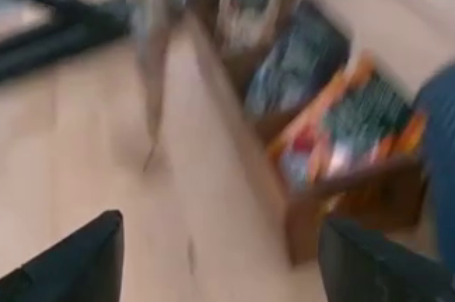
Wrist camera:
Prompt: In the left-right direction, how far is the narrow wooden box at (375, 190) from the fingers?
Response: right by 89 millimeters

Prompt: Forward gap along the tool axis between gripper tips and the narrow wooden box?
Response: about 119 millimeters

